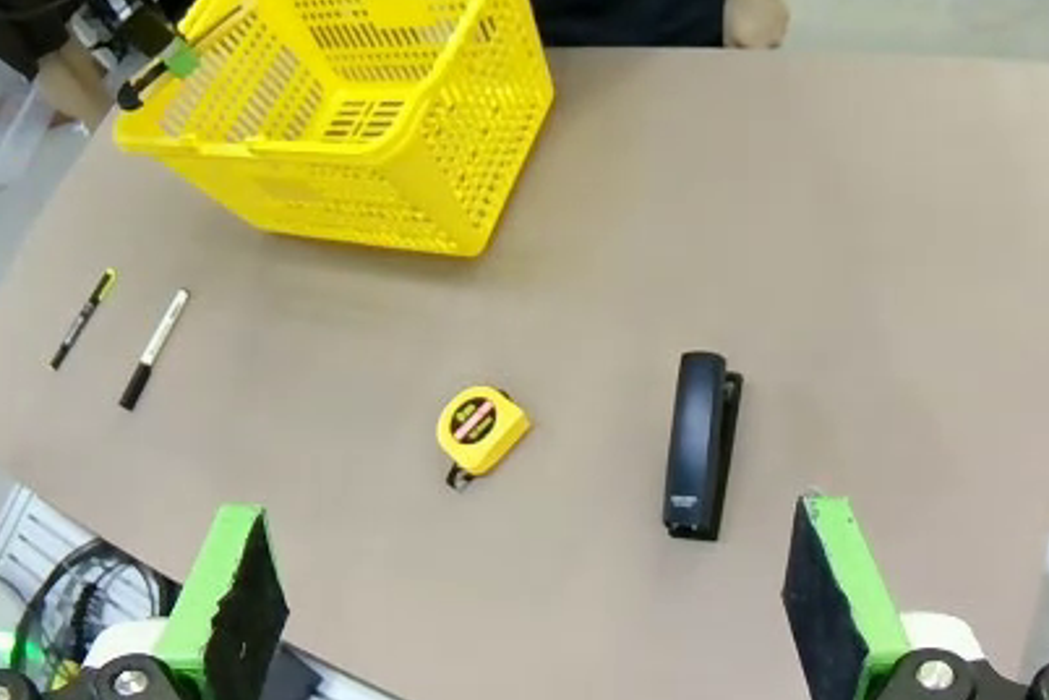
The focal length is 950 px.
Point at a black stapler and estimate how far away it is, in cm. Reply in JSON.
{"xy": [708, 393], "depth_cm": 58.6}
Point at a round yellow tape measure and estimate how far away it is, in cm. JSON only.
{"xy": [481, 424], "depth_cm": 67.8}
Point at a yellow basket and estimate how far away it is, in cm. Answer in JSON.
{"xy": [366, 100], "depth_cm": 98.7}
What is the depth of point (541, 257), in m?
0.773
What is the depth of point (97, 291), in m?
1.004
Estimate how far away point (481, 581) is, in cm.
62.7
